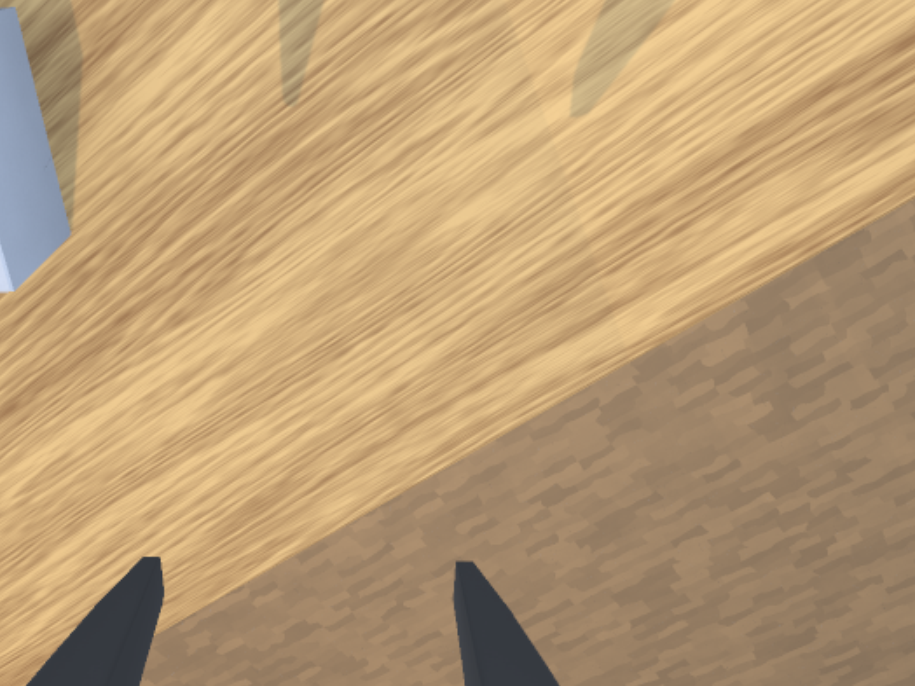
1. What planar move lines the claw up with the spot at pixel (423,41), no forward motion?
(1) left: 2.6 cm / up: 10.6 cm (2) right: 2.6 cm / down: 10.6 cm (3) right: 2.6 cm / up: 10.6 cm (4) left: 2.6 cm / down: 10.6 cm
(3)
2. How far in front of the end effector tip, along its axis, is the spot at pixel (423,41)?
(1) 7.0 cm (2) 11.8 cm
(1)
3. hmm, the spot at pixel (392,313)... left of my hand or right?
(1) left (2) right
(2)
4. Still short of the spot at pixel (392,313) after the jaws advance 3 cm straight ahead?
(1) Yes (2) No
(1)
